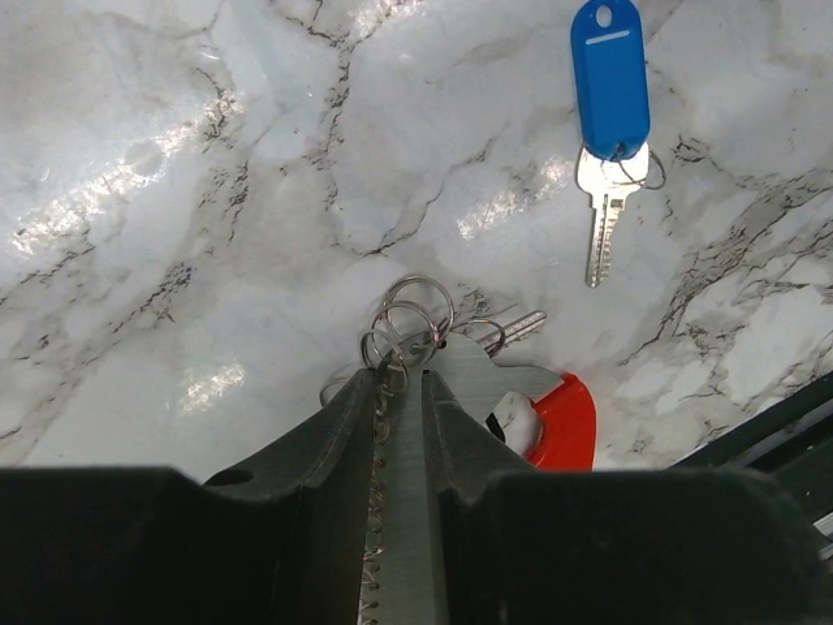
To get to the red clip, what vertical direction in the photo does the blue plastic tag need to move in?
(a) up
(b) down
b

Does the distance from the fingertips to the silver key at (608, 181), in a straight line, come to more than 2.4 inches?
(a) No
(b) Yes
b

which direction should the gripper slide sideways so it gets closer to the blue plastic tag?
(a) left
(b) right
b

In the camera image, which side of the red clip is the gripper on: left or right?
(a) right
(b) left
b

